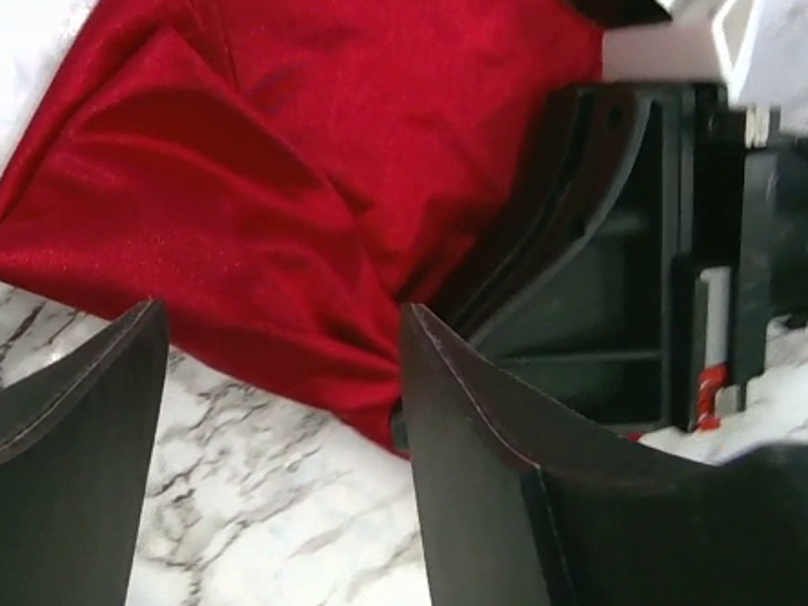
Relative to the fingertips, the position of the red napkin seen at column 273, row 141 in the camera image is higher.
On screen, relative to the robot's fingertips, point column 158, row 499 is lower.
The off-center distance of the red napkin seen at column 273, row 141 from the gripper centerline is 0.4 cm to the left.
